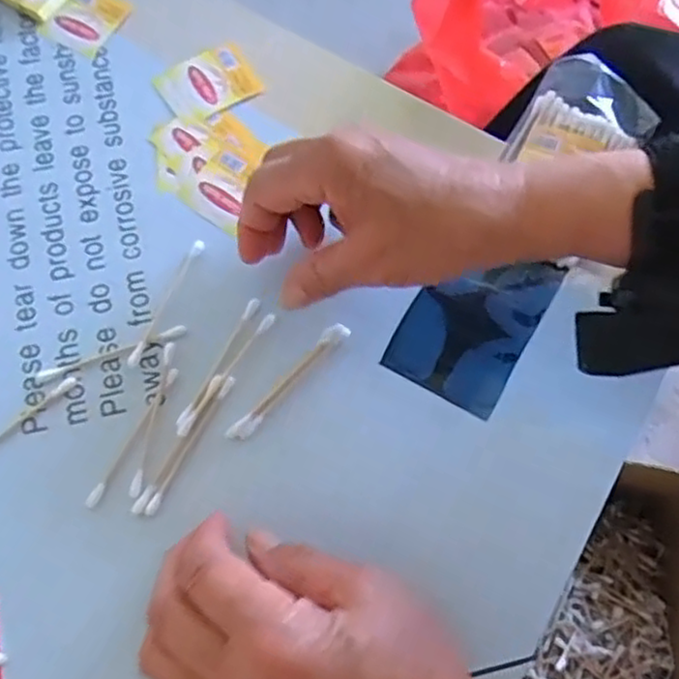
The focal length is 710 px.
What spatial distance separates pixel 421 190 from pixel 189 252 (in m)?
0.14

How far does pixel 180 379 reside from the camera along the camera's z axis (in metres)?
0.34

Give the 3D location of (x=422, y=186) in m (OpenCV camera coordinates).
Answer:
(0.033, -0.060, 0.279)

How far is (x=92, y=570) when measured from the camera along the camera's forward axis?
0.32 meters

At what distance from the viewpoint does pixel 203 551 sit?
268mm

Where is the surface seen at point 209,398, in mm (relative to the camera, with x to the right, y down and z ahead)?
(-62, 28, 337)

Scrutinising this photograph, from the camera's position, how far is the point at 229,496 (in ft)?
1.06

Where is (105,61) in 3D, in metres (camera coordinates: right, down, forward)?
(-0.132, -0.158, 0.401)

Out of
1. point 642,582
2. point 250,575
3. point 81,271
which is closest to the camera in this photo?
point 250,575

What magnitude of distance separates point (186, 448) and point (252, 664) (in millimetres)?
116

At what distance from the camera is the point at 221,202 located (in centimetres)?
37.6

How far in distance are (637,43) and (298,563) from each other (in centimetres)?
32.1

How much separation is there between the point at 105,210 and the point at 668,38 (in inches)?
12.65

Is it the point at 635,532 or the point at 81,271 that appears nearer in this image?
the point at 81,271

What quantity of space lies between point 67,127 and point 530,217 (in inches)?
10.27

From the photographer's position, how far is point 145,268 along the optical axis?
363 mm

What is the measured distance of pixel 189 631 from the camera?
259mm

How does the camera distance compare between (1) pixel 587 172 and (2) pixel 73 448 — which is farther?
(2) pixel 73 448

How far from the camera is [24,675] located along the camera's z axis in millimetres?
300

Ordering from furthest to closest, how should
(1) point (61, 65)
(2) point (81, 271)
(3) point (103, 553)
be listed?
(1) point (61, 65) → (2) point (81, 271) → (3) point (103, 553)

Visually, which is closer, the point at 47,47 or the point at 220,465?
the point at 220,465

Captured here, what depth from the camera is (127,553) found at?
0.32 m

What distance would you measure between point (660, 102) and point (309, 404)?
238 millimetres
